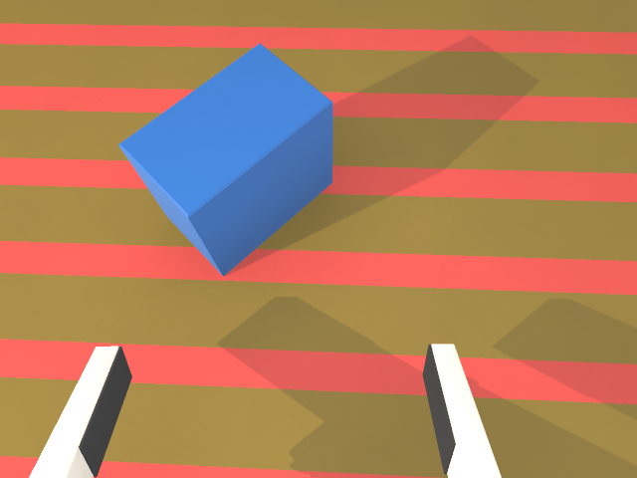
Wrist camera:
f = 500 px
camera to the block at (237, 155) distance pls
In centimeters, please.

12.5 centimeters

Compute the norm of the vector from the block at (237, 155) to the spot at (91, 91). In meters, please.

0.100 meters

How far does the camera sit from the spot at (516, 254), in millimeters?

160 millimeters

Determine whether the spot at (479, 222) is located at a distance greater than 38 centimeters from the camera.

Nope

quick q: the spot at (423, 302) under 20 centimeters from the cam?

Yep

